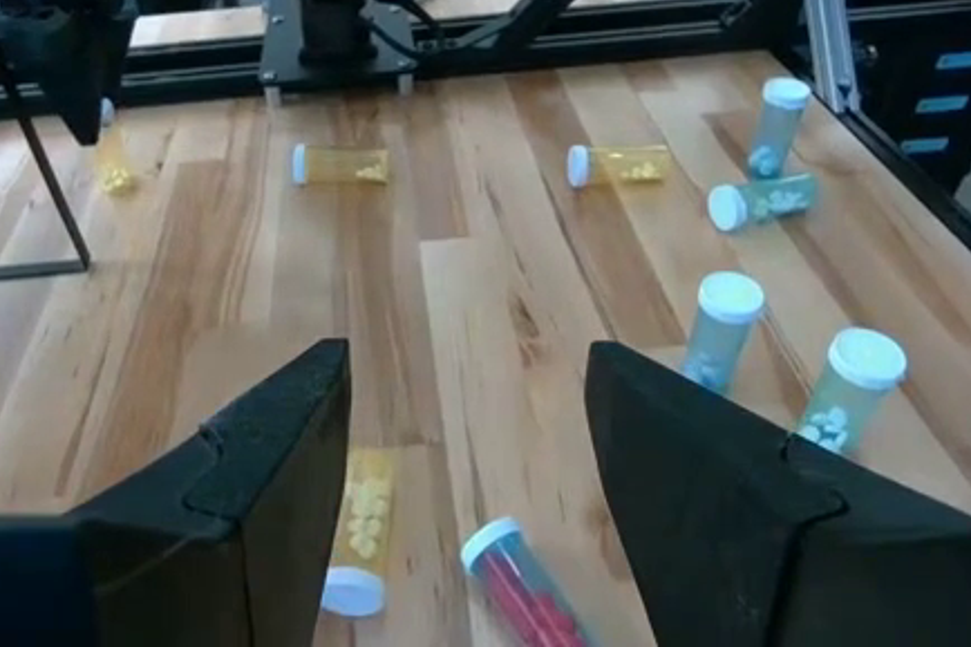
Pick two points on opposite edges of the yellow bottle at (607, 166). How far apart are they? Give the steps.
Actual size ≈ 6.9 cm
Edges: (569, 166), (670, 166)
Size in pixels = 670 - 569 = 101 px
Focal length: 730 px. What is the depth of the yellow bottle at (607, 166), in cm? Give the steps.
Depth = focal length · actual size / size in pixels = 730 · 6.9 / 101 = 49.9 cm
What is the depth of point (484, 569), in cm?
27.4
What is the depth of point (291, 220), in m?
0.46
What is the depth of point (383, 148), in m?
0.52
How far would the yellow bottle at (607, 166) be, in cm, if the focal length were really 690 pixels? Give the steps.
Depth = focal length · actual size / size in pixels = 690 · 6.9 / 101 = 47.1 cm
